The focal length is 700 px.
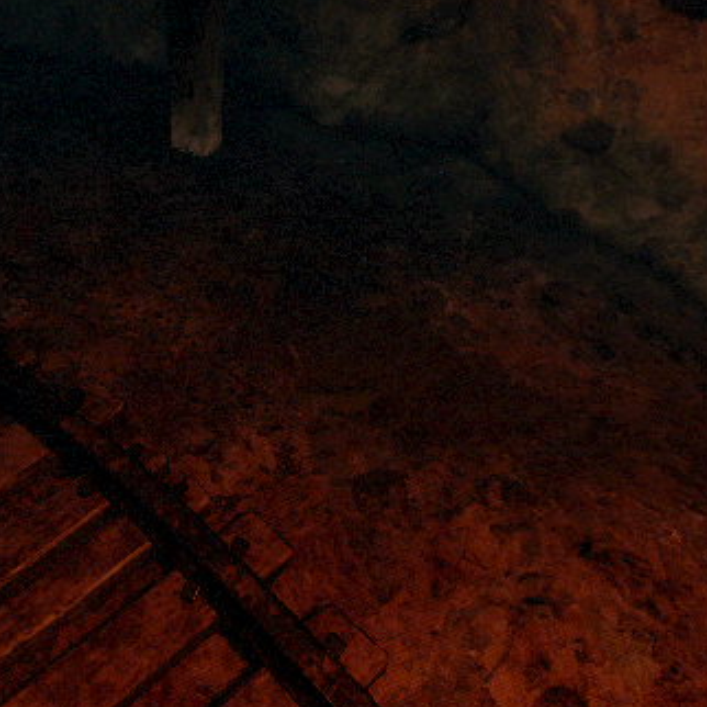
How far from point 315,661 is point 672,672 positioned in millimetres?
1058

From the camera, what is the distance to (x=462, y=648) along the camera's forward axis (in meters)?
2.17

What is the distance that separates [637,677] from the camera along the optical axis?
2.06m

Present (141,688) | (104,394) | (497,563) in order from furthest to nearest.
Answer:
(104,394), (497,563), (141,688)

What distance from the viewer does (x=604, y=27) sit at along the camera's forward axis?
349cm

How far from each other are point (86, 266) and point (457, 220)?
2028 mm

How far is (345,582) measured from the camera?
7.76 ft

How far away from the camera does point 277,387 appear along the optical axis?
9.69 ft

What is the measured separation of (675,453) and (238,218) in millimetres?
2281

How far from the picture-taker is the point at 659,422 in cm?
299

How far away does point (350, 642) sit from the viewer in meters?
2.09

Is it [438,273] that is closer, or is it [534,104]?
[438,273]

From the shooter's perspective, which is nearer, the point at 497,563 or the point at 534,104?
the point at 497,563

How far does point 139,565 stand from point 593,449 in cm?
174

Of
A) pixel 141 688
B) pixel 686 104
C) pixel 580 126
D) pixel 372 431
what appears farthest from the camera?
pixel 580 126

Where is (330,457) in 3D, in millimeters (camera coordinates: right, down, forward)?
(-84, 394, 2726)

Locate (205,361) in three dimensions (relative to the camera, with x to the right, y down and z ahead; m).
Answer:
(-0.61, 0.03, 2.95)

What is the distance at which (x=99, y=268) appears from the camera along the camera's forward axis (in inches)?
121

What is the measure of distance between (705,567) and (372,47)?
10.7 ft

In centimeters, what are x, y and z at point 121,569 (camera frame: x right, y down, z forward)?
(-69, 64, 217)

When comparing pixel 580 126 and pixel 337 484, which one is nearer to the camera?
pixel 337 484

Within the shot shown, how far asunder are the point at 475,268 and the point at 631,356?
0.90 metres

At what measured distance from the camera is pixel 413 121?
4.46 m
